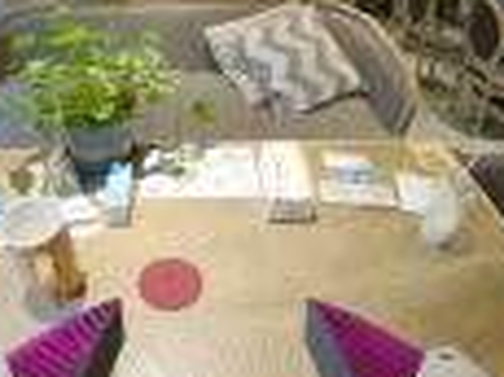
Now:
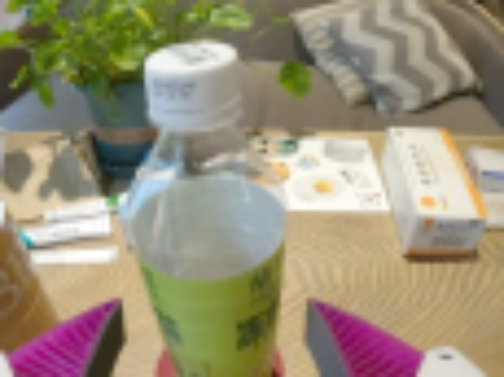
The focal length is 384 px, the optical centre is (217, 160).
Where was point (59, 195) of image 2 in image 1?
[55, 195]
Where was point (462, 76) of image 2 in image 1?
[348, 82]
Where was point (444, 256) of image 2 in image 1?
[293, 220]
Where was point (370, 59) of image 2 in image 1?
[267, 70]
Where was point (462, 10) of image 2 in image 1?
[354, 23]
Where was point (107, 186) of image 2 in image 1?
[85, 187]
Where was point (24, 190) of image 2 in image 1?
[30, 193]
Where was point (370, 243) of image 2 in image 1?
[247, 214]
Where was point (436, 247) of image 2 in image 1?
[286, 215]
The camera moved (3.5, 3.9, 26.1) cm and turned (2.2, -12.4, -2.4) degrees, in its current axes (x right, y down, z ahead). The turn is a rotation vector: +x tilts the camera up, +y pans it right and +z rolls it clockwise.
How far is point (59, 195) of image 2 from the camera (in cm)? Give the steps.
Same point in image 1: (55, 195)
Lens distortion: too large to triangulate
Depth by eye ≈ 40.9 cm
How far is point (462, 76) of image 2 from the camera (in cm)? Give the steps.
Same point in image 1: (348, 82)
Lens distortion: too large to triangulate
Depth by eye ≈ 100.8 cm
